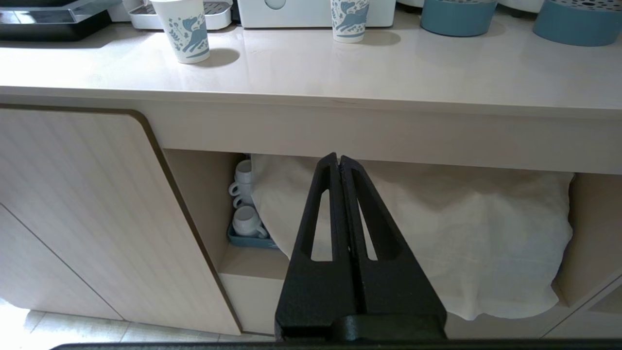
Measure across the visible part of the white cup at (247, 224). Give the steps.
Actual span ≈ 8.0 cm
Edges: (239, 208), (253, 236)
Span in the image = √((253 - 239)² + (236 - 208)²) = 31 px
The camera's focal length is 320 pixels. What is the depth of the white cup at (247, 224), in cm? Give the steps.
Distance = focal length × actual span / span in the image = 320 × 8.0 / 31 = 82.6 cm
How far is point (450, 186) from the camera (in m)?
0.68
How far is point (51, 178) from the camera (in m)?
0.58
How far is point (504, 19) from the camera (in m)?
0.61
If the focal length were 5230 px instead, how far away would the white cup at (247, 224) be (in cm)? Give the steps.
Distance = focal length × actual span / span in the image = 5230 × 8.0 / 31 = 1349.7 cm
